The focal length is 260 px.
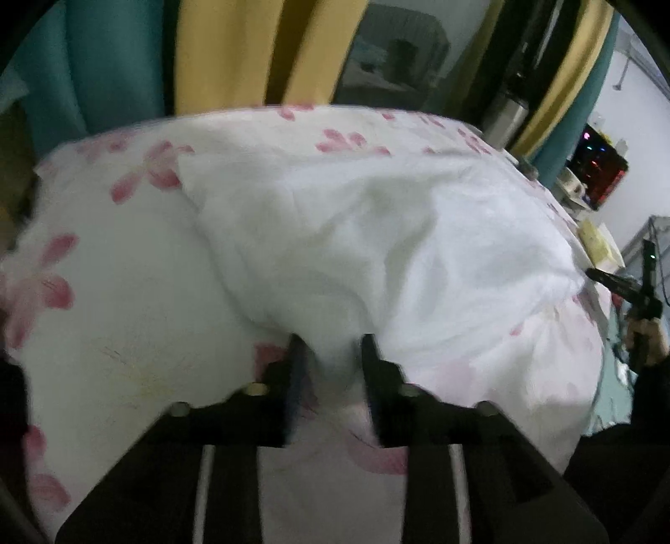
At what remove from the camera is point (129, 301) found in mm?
125

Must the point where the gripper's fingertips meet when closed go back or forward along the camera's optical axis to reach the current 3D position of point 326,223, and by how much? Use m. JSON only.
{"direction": "forward", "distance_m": 0.046}

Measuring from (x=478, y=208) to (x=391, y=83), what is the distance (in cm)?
68.6

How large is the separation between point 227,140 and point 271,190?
142 millimetres

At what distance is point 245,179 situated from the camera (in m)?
0.186

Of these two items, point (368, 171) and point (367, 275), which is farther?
point (368, 171)

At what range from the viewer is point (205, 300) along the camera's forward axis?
143 millimetres

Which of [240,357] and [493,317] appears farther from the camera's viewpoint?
[493,317]

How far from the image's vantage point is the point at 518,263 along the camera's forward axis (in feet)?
0.643

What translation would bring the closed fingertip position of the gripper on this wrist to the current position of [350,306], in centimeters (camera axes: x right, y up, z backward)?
(1.0, 1.8, -0.7)

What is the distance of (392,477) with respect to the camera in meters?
0.110

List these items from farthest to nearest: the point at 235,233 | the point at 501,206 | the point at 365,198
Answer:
the point at 501,206, the point at 365,198, the point at 235,233

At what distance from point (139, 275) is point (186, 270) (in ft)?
0.116

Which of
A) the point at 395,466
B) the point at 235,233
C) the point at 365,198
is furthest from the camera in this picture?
the point at 365,198

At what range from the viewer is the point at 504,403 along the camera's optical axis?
148 mm

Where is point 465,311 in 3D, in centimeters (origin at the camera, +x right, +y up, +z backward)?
(9.1, -2.5, -15.8)

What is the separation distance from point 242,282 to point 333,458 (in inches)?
4.52

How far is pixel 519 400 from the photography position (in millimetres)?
151

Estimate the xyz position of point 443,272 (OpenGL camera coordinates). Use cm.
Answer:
(7.5, 0.1, -16.3)

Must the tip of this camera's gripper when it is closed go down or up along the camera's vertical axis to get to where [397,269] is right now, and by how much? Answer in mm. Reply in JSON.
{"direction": "up", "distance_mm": 38}

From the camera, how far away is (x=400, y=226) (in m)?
0.181

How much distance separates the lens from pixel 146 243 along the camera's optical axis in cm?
15.1

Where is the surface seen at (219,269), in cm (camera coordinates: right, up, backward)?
(-7.3, 0.3, -15.7)

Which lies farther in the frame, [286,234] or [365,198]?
[365,198]

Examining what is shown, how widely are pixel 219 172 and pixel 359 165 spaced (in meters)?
0.126

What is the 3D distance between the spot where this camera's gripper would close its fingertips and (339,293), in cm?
2.7

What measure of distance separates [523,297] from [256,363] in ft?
0.715
